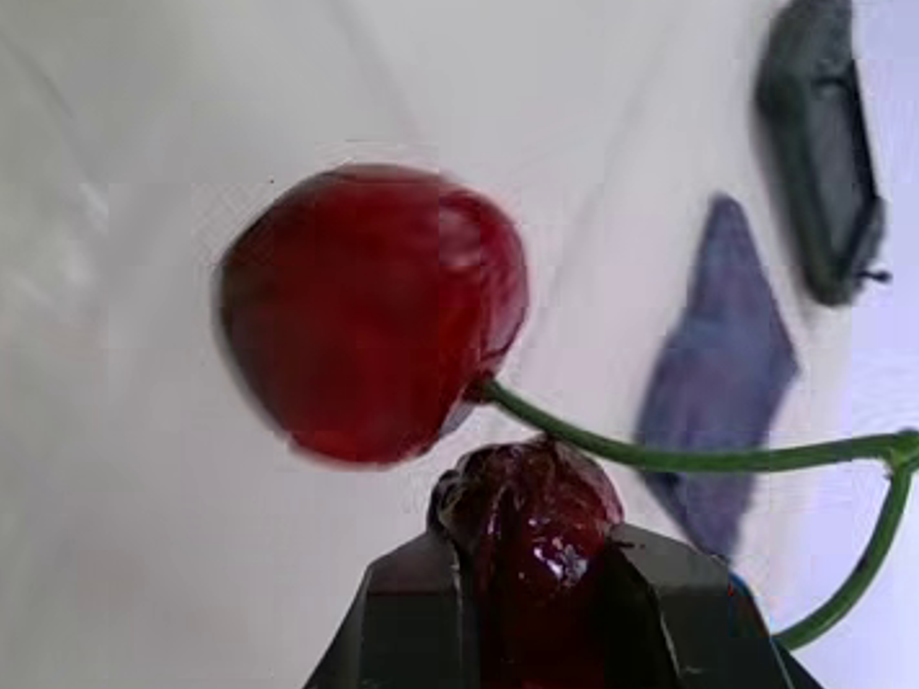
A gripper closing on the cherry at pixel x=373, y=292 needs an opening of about 3 centimeters.
